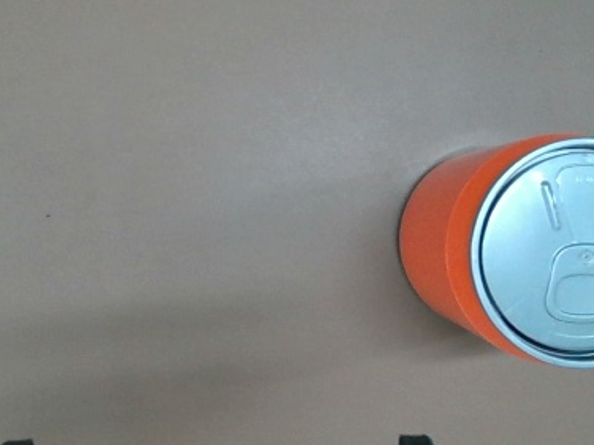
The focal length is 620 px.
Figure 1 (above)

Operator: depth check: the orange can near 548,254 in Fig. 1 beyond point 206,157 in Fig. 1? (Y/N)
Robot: N
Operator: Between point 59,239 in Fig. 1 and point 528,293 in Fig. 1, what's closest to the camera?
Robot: Point 528,293 in Fig. 1
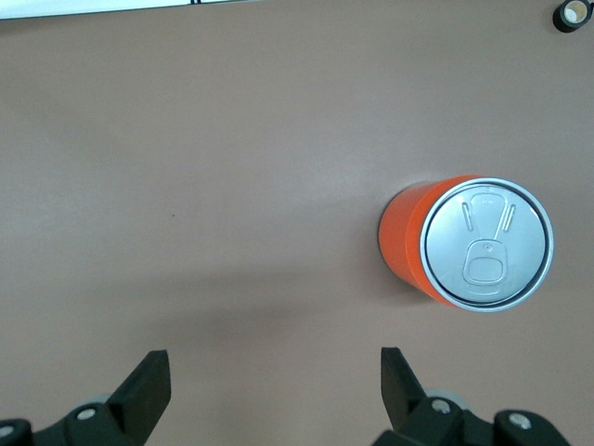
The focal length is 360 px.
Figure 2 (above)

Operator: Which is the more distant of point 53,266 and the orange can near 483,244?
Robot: Point 53,266
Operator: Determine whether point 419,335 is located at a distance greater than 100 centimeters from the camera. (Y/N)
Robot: N
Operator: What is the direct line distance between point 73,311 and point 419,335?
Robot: About 63.7 centimeters
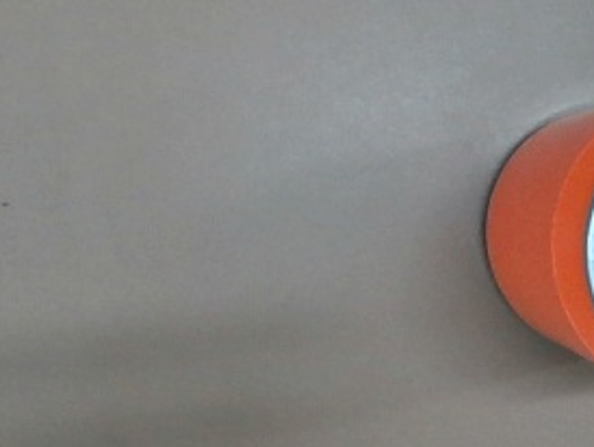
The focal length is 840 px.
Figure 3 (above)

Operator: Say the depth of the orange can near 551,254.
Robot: About 48.4 centimeters
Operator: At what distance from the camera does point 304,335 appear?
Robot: About 65.0 centimeters
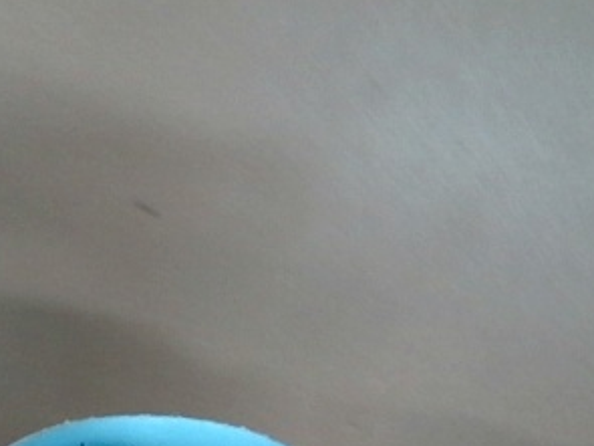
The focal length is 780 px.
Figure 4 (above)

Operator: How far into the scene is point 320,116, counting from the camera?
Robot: About 26.2 centimeters
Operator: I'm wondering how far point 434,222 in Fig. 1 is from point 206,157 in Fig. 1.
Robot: About 24.9 centimeters
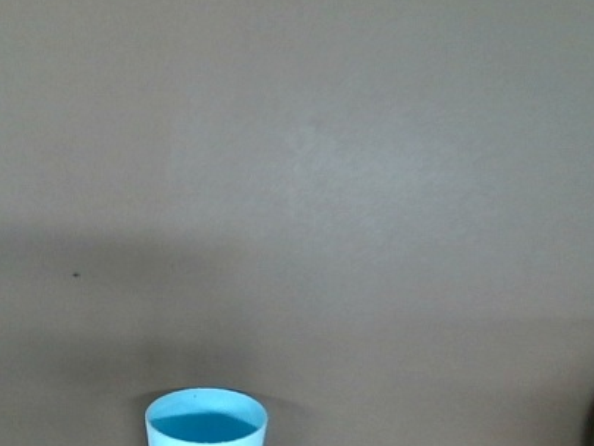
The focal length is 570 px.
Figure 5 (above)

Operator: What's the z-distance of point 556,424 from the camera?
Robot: About 39.2 centimeters
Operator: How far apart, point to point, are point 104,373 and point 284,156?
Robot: About 18.5 centimeters
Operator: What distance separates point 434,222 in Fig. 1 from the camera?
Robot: About 52.2 centimeters
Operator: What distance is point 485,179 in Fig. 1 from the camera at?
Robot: About 46.3 centimeters
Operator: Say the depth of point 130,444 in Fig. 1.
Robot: About 64.6 centimeters
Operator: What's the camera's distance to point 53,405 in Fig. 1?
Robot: About 64.1 centimeters
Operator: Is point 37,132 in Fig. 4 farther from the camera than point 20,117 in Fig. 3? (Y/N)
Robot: N
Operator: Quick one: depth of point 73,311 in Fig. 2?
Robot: About 65.8 centimeters
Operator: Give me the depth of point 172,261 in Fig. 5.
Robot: About 36.3 centimeters
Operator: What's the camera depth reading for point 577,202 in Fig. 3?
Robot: About 45.7 centimeters
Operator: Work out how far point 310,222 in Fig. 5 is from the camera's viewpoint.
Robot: About 37.1 centimeters
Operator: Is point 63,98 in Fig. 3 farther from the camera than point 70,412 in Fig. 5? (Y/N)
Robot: Y
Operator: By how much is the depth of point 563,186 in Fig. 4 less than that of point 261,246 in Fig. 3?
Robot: 37.6 centimeters
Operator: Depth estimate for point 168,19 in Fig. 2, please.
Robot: About 63.4 centimeters
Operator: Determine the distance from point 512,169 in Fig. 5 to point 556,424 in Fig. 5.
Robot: About 17.5 centimeters
